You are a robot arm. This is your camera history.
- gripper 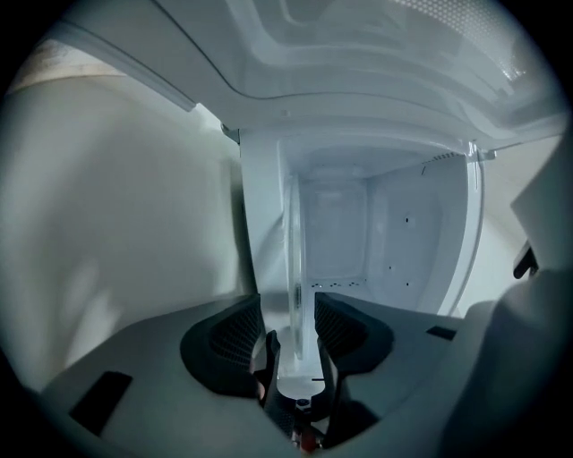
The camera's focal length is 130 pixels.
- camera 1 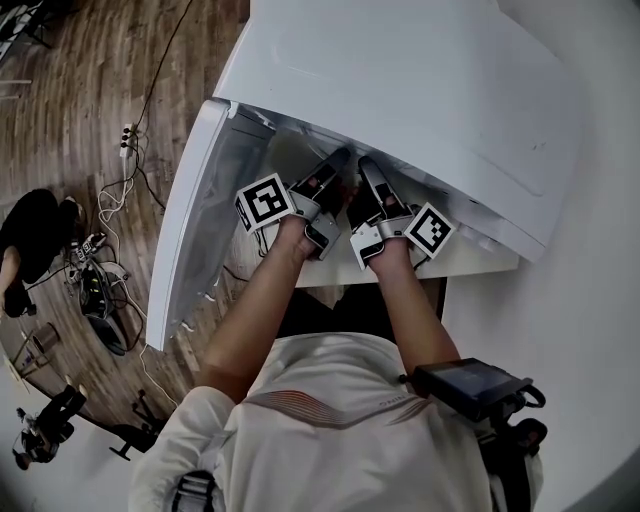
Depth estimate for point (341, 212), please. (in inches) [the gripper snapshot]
Roughly 11.4 in.
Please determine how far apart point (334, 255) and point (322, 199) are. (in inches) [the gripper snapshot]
Roughly 5.5 in.
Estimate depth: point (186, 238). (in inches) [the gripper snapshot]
Roughly 3.7 in.
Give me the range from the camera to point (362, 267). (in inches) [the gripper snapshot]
Roughly 12.2 in.
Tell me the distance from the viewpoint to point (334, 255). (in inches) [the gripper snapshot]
Roughly 12.4 in.
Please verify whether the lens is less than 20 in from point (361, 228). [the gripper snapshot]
Yep.
